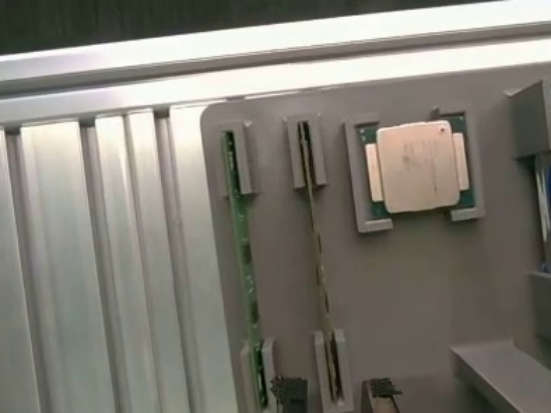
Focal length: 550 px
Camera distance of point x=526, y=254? 0.279 m
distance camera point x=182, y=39 0.297 m
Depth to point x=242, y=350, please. 0.270 m
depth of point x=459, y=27 0.289 m
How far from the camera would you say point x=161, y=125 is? 0.300 m
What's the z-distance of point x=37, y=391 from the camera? 0.298 m
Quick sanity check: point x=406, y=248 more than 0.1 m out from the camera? yes
